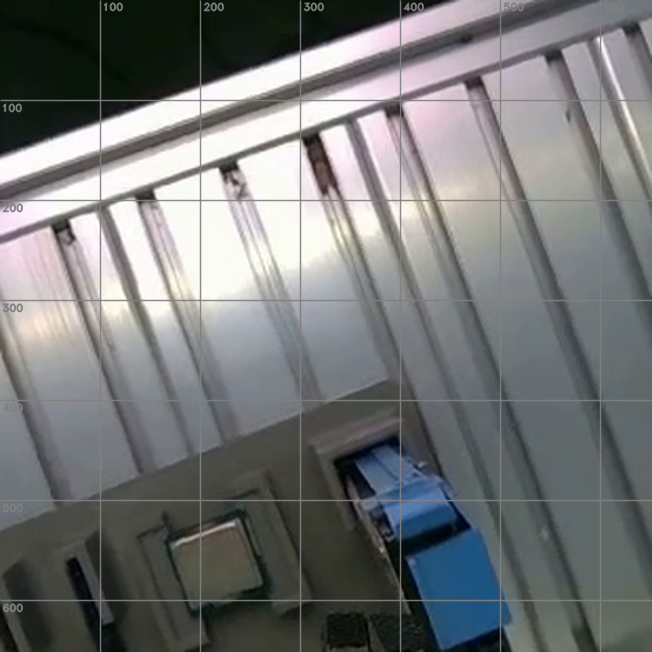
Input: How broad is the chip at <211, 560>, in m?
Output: 0.034 m
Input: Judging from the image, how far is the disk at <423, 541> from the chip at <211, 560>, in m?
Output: 0.155 m
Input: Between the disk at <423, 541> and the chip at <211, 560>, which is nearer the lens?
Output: The disk
